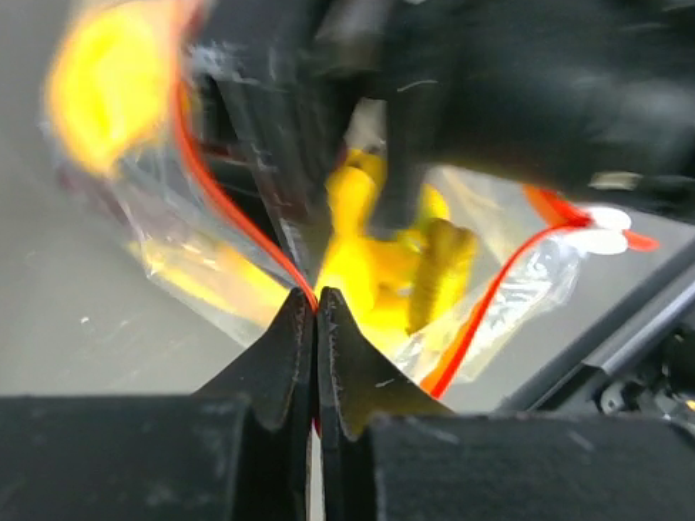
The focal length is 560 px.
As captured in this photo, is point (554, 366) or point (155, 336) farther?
point (554, 366)

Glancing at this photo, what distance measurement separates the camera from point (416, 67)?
0.339ft

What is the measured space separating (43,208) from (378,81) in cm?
24.4

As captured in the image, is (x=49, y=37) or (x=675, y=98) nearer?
(x=675, y=98)

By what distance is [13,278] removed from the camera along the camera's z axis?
28.2 centimetres

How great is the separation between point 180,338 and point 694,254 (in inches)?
18.98

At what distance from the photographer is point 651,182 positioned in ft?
0.383

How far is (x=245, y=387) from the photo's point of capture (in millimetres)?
83

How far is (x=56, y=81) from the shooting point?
279 mm

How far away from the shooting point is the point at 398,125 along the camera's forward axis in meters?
0.116

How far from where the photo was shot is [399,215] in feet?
0.487

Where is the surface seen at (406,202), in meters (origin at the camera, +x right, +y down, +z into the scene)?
(0.015, -0.015, 0.142)

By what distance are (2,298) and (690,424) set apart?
1.925 feet

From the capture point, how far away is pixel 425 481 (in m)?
0.032

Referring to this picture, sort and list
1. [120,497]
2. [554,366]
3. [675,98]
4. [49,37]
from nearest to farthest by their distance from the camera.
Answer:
1. [120,497]
2. [675,98]
3. [49,37]
4. [554,366]

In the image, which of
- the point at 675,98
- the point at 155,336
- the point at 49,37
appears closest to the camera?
the point at 675,98

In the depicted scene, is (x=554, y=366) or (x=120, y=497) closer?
(x=120, y=497)

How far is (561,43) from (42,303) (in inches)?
11.08

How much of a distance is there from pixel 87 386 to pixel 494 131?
0.274 metres

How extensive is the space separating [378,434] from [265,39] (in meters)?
0.075

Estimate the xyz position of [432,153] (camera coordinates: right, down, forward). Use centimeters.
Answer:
(2.0, -2.5, 13.0)

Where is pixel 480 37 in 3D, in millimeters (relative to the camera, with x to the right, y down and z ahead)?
(27, -46, 113)

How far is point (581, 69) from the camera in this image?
0.361ft
